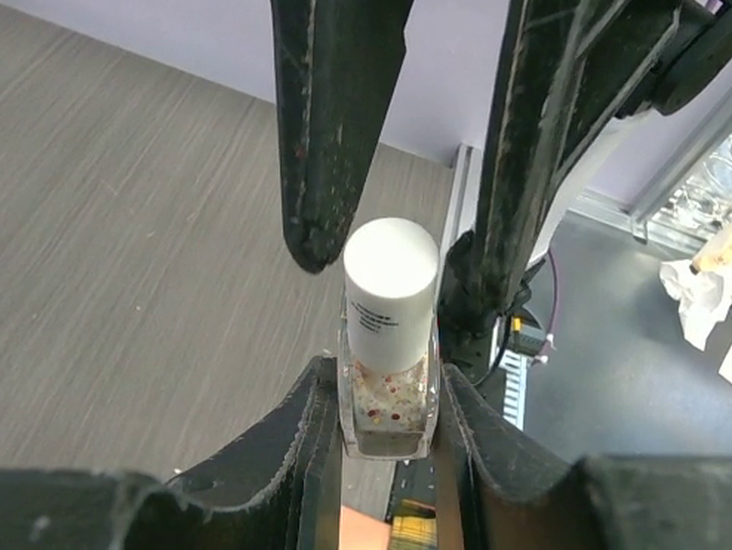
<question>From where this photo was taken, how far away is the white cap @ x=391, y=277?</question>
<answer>Approx. 9.2 centimeters.</answer>
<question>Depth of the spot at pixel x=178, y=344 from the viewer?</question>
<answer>Approx. 57.9 centimeters.</answer>
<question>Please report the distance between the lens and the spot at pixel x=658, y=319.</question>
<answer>Approx. 76.2 centimeters.</answer>
